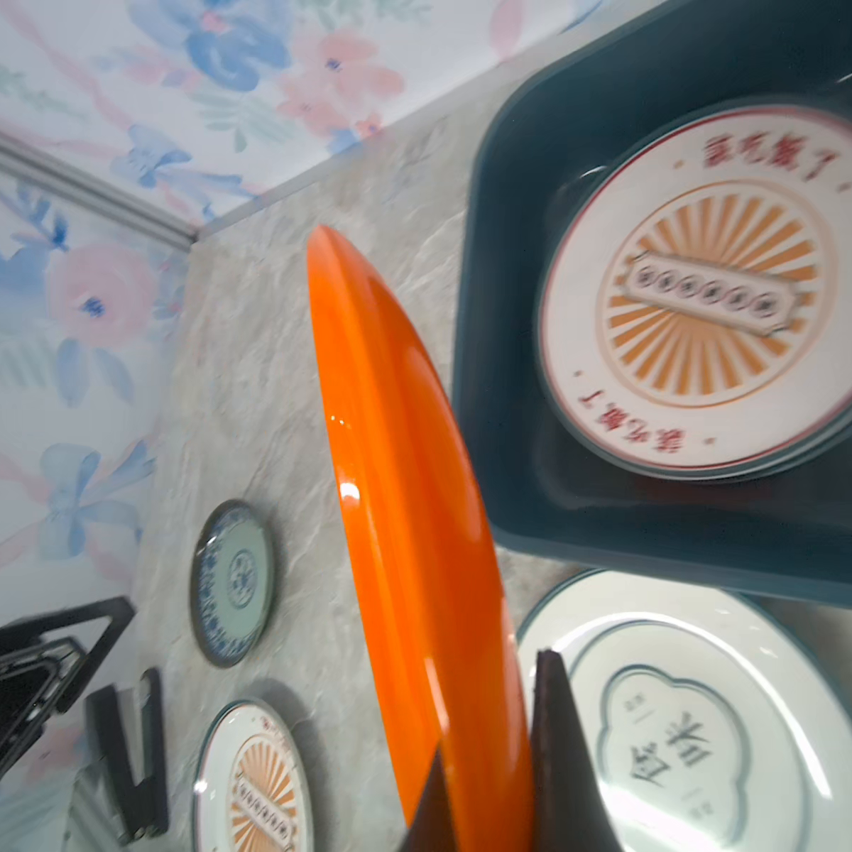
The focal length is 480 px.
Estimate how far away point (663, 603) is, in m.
0.248
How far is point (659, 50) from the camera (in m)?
0.244
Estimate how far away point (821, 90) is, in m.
0.243
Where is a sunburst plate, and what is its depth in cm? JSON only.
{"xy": [725, 287], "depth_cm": 24.0}
